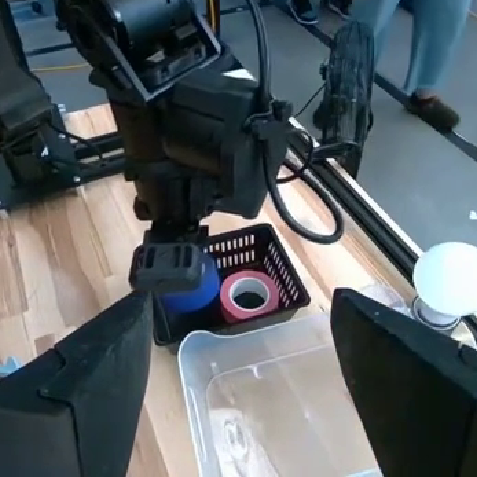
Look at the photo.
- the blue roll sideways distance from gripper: Left: 3.1 cm
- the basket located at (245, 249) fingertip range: 40.4 cm
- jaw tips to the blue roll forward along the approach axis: 28.6 cm
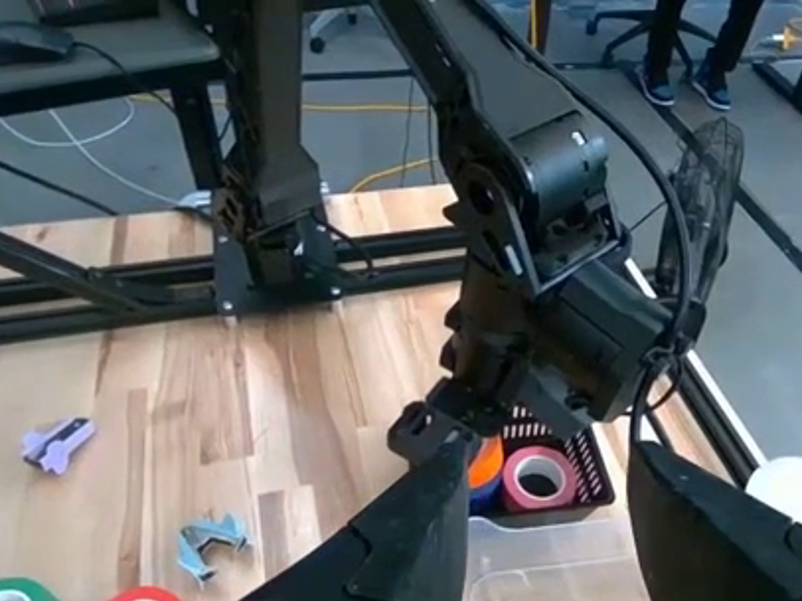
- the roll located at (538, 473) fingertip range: 44.7 cm
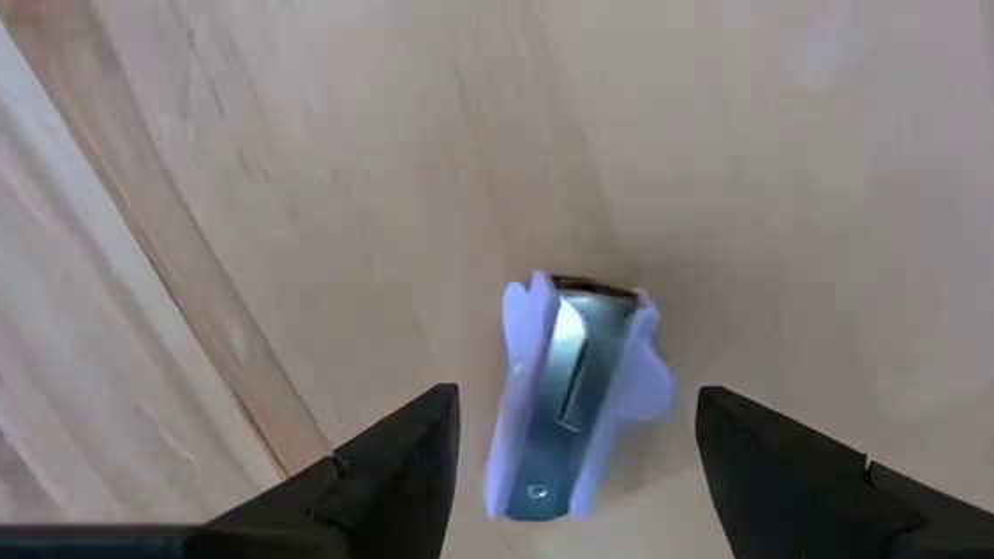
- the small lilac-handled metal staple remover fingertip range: 0.8 cm
